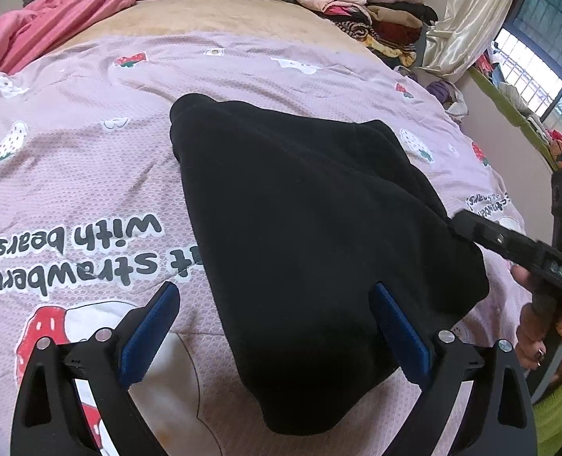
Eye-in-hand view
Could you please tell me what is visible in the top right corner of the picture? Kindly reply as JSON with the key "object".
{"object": "a window with bars"}

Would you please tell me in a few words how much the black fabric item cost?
Sorry, the photo can't show its price.

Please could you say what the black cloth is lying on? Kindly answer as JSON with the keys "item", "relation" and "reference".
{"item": "black cloth", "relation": "on", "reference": "lilac bedspread with strawberry and bear print"}

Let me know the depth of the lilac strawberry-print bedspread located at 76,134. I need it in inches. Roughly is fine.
The lilac strawberry-print bedspread located at 76,134 sits about 6 inches away.

